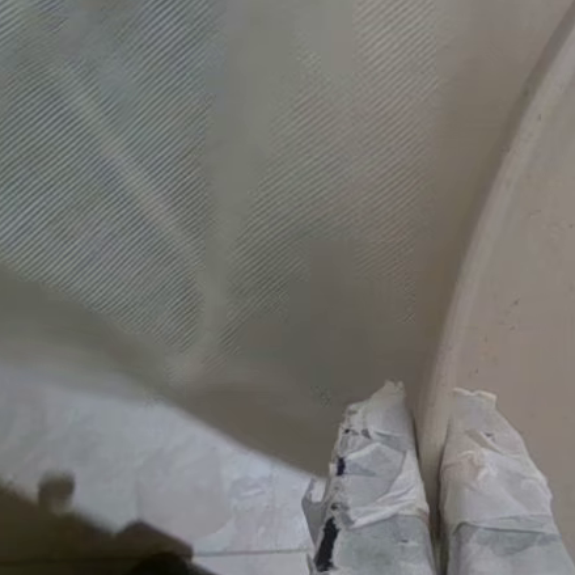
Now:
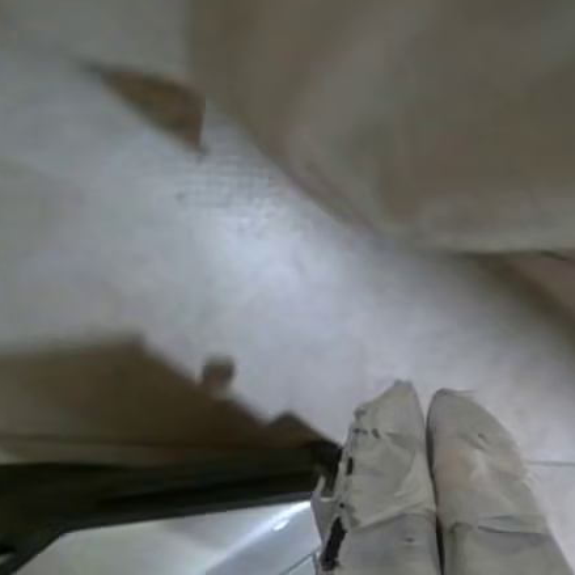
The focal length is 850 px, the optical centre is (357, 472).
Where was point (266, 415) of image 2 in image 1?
[114, 526]
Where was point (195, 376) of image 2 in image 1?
[31, 493]
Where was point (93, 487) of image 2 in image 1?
out of view
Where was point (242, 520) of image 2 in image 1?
out of view
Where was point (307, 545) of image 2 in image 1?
out of view
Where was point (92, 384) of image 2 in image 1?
out of view
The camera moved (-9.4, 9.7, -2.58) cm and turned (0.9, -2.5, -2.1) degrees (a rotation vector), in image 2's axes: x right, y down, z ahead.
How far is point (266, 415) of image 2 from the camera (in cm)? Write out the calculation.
Match in image 1: (114, 526)
Lens distortion: small
With the camera's turn undone = (114, 526) rotated by (-0.9, 2.5, 2.1) degrees = (151, 531)
Disparity in y = 531 - 415 = 116 px
Pixels from centre = 531 - 472 = 59 px
Depth = (focal length · move down - pixels from centre · move ahead) / disparity = (850 · 9.7 - 59 · (-2.58)) / 116 = (8245 - (-152.22)) / 116 = 8397.22 / 116 = 72.4 cm
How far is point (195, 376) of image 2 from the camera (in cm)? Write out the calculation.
Match in image 1: (31, 493)
Lens distortion: small
With the camera's turn undone = (31, 493) rotated by (-0.9, 2.5, 2.1) degrees = (72, 495)
Disparity in x = 72 - 195 = -123 px
Pixels from centre = 72 - 357 = -285 px
Depth = (focal length · move right - pixels from centre · move ahead) / disparity = (850 · (-9.4) - (-285) · (-2.58)) / (-123) = (-7990 - 735.3) / (-123) = -8725.3 / (-123) = 70.9 cm
